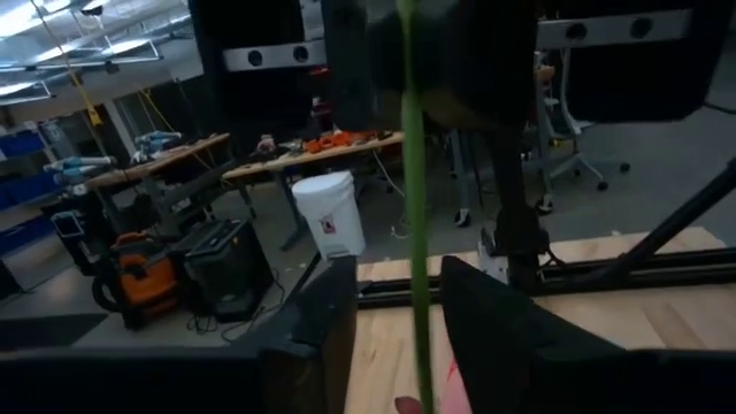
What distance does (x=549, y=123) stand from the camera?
285.1 cm

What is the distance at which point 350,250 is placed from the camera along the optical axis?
276.1 cm

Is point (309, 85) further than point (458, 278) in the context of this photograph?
Yes

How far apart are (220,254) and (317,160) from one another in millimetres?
1130

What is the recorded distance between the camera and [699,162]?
268.3 cm

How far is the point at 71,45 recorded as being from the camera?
461.6cm

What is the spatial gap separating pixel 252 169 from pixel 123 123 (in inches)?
113.70

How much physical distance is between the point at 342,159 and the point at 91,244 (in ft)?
7.953

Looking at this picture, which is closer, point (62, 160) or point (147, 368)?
point (147, 368)

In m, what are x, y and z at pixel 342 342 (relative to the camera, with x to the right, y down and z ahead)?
(-0.006, 0.027, 0.077)

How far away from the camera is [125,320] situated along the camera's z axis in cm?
263.8

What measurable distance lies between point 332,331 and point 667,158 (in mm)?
3674

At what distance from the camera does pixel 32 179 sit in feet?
14.531

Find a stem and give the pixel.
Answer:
[414,231]

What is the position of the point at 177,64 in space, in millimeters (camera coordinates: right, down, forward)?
(-2611, -1971, 5004)

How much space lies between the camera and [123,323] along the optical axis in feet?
8.974

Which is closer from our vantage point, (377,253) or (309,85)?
(309,85)

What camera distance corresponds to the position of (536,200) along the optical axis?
2822mm
